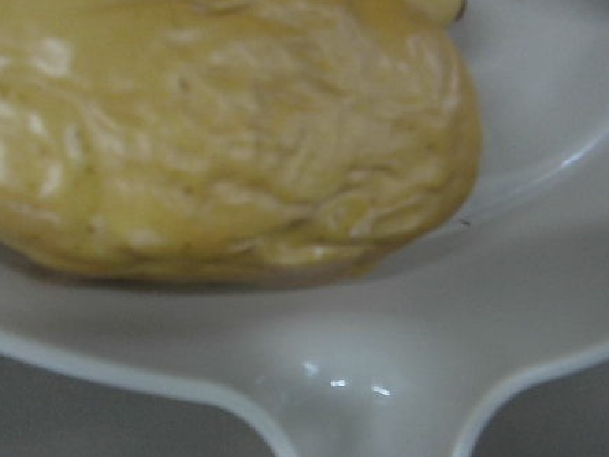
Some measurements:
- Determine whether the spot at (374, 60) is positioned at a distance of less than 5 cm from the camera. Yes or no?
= no
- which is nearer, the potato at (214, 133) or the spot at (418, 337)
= potato at (214, 133)
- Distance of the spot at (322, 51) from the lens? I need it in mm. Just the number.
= 107
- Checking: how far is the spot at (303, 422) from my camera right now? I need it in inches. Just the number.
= 4.0
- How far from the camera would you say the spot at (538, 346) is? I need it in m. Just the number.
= 0.112
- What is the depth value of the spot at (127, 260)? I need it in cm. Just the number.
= 10.4
